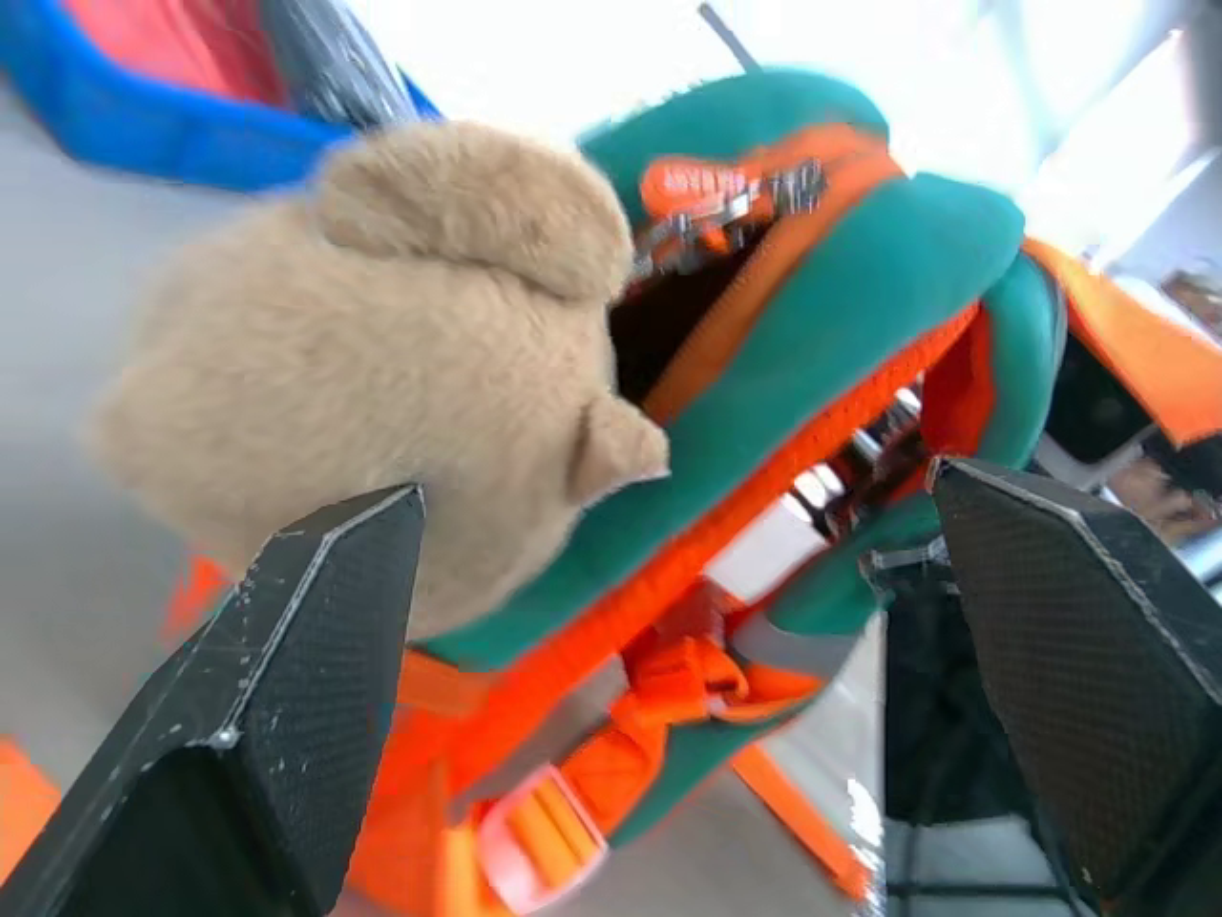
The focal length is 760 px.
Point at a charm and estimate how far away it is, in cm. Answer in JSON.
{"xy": [363, 363], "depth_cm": 10.5}
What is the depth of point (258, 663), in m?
0.060
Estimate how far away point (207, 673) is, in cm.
6.0
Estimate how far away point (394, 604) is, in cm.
9.0
